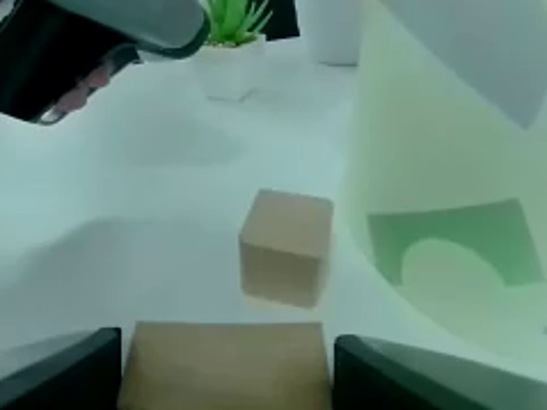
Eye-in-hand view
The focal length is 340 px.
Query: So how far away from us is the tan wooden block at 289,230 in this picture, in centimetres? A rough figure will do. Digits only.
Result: 12
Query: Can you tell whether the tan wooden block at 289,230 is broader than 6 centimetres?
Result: Nope.
